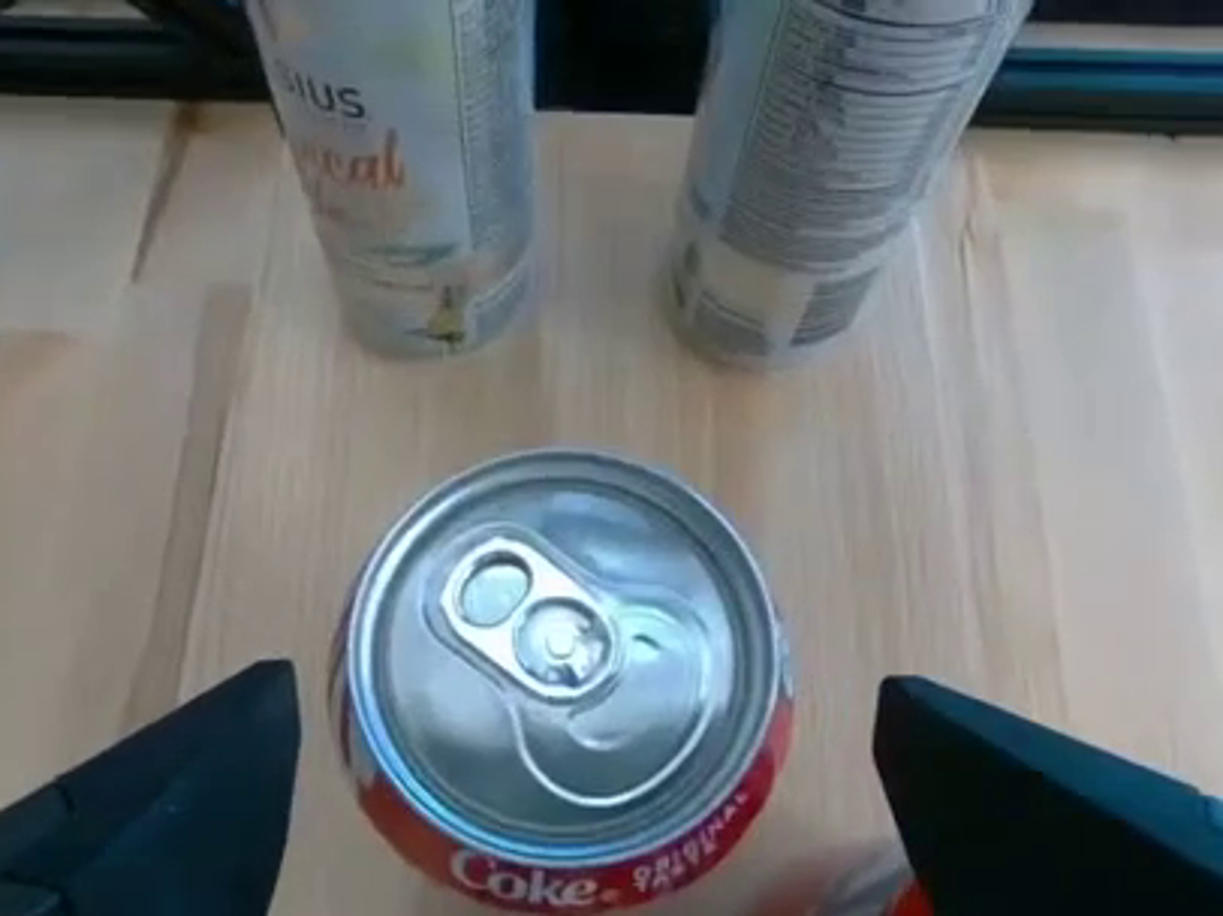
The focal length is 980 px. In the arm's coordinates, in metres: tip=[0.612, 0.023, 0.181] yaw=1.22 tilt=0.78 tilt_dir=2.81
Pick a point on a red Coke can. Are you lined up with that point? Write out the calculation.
Red Coke can: at (570, 679)
Where the gripper would land if lowered straight down: (602, 729)
Error right in the image ≈ -0.003 m
Error up in the image ≈ 0.006 m
Image right, in the arm's axes = (cos(yaw), sin(yaw)) = (cos(1.22), sin(1.22)) = (0.344, 0.939)
Image up, in the arm's axes = (-sin(yaw), cos(yaw)) = (-0.939, 0.344)
Move = error right * image right + error up * image up = -0.003 * (0.344, 0.939) + 0.006 * (-0.939, 0.344) = (-0.007, -0.001) m
Target = tip + move = (0.612, 0.023) + (-0.007, -0.001) = (0.605, 0.022) m
Distance to move = sqrt((-0.007)^2 + (-0.001)^2) = 0.007 m
Lined up (within 0.02 m)? 0.007 < 0.02, so yes
